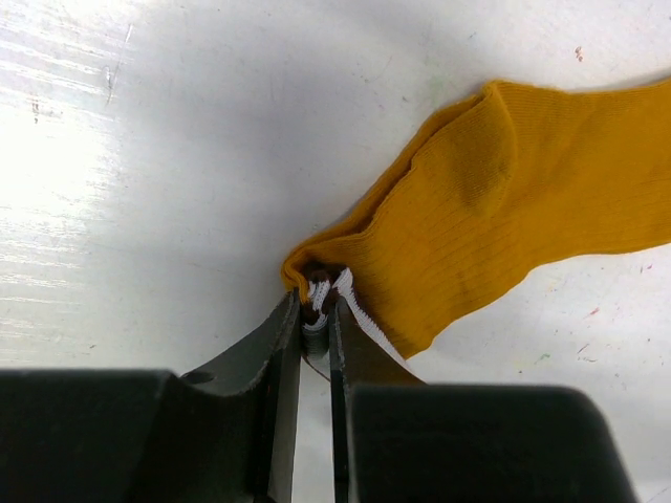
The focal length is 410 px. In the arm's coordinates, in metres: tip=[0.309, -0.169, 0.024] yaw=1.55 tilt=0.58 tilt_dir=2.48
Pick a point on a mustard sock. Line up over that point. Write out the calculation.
Mustard sock: pixel (522, 177)
Going straight down, the gripper lands at: (317, 302)
Error right in the image: about 0.090 m
Error up in the image: about 0.038 m
Image right, in the arm's axes = (cos(yaw), sin(yaw)) = (cos(1.55), sin(1.55)) = (0.021, 1.000)
Image up, in the arm's axes = (-sin(yaw), cos(yaw)) = (-1.000, 0.021)
Move = error right * image right + error up * image up = 0.090 * (0.021, 1.000) + 0.038 * (-1.000, 0.021) = (-0.036, 0.091) m
New position = tip + move = (0.309, -0.169) + (-0.036, 0.091) = (0.273, -0.078) m
Distance to move = sqrt((-0.036)^2 + 0.091^2) = 0.098 m
Lined up before the move (within 0.02 m)? 0.098 >= 0.02, so no
